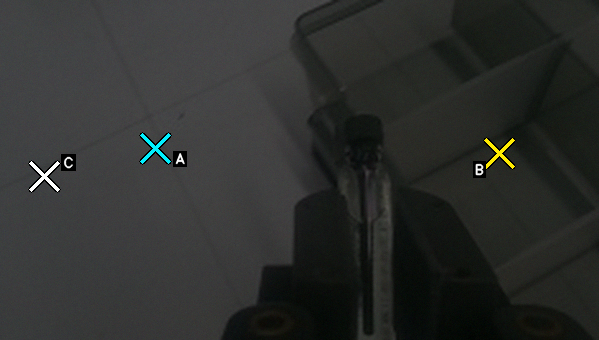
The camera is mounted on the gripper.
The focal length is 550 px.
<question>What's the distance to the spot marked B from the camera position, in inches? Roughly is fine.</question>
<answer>7 inches</answer>
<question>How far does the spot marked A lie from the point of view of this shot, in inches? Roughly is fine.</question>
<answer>8 inches</answer>
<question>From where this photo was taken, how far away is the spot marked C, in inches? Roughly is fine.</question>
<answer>8 inches</answer>
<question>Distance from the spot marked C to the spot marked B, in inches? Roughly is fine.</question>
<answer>6 inches</answer>
